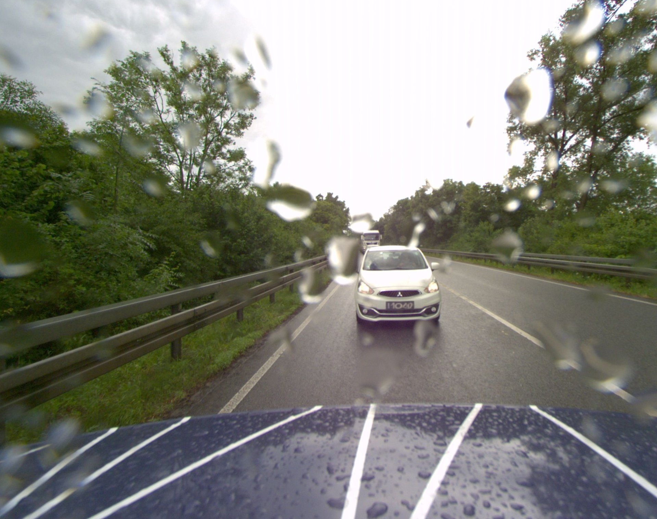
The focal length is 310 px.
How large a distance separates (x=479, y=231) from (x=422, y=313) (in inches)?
897

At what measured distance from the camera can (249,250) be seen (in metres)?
11.8

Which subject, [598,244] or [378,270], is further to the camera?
[598,244]

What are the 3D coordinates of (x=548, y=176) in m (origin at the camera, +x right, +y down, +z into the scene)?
(21.84, -8.22, 27.70)

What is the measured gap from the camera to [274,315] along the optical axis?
7224 mm

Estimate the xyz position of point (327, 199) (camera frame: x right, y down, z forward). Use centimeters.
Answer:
(15, -1154, 5979)

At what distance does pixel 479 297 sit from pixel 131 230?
8990 mm

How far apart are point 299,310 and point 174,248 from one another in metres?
3.54

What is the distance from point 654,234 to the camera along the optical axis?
956cm

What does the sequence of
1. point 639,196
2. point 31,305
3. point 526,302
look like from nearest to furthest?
1. point 31,305
2. point 526,302
3. point 639,196

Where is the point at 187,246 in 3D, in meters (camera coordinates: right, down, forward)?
(-3.50, -0.35, 8.59)

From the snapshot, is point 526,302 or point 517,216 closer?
point 526,302

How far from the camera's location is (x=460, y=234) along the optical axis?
114 feet

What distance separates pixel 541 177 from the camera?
27600mm

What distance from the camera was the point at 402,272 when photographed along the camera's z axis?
23.6 ft

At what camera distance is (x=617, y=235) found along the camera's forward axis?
34.8 ft

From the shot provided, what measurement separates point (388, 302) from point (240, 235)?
7251 mm

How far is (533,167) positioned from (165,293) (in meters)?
37.0

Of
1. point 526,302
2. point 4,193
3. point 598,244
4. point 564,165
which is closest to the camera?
point 4,193

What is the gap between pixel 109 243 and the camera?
5726mm

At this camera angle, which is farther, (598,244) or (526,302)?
(598,244)

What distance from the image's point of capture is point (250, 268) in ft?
38.8

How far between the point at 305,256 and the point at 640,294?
14.8 meters
